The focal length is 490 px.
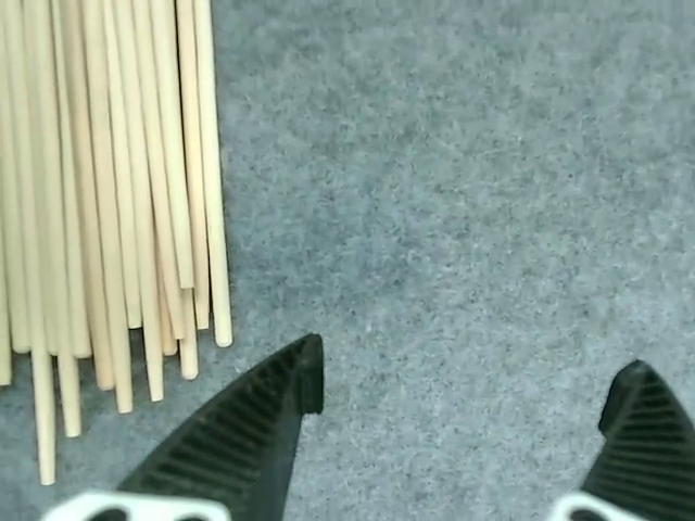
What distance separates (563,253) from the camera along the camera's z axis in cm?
18.4

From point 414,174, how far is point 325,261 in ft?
0.149

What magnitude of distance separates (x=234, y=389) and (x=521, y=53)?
15.6cm

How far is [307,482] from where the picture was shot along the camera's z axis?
17.7cm

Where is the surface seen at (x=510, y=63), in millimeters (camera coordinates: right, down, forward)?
(55, -73, 182)

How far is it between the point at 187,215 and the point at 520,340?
128 millimetres

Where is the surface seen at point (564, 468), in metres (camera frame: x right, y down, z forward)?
(0.076, 0.078, 0.185)

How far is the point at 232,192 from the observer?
17.3cm

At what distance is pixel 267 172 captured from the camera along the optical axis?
17.4 centimetres

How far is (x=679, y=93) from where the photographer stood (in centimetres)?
18.8

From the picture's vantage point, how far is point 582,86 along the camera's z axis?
184 millimetres

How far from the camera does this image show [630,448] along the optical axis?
89mm

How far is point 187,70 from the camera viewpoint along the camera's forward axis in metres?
0.168

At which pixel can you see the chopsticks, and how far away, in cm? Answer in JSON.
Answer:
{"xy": [110, 195], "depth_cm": 16.3}

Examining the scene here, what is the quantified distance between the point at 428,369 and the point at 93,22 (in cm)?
16.5
